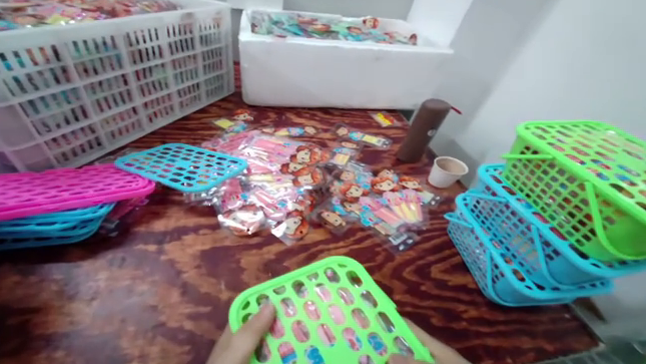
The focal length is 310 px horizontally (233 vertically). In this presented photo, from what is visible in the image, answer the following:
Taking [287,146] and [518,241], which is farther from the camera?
[287,146]

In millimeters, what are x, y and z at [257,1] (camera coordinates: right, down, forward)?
(-201, -742, 877)

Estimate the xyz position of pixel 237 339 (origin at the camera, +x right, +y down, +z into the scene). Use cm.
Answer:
(-7.1, 17.2, 28.6)

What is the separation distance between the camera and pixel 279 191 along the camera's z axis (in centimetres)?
57.0

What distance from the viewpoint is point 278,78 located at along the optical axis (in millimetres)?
760

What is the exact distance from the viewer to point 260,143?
62.6 cm

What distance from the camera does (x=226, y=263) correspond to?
1.581 feet

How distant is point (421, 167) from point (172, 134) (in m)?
0.586

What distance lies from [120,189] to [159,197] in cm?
6.9

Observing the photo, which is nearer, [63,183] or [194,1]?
[63,183]

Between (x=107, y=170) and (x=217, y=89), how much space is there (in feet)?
1.426

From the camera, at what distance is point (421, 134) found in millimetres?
657

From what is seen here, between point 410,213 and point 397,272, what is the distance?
0.146m

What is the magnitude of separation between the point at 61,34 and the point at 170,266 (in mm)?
466

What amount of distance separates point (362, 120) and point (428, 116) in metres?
0.282

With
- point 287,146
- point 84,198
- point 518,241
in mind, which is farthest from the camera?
point 287,146

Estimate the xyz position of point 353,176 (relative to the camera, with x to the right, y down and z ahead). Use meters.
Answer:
(0.063, -0.019, 0.651)

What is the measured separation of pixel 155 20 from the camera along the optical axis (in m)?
0.529

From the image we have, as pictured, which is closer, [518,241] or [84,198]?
[518,241]

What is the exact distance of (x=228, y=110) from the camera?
0.814 meters

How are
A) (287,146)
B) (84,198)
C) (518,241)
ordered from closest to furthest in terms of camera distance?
1. (518,241)
2. (84,198)
3. (287,146)

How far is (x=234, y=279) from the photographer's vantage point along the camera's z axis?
463 millimetres

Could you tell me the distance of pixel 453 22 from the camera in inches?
32.23
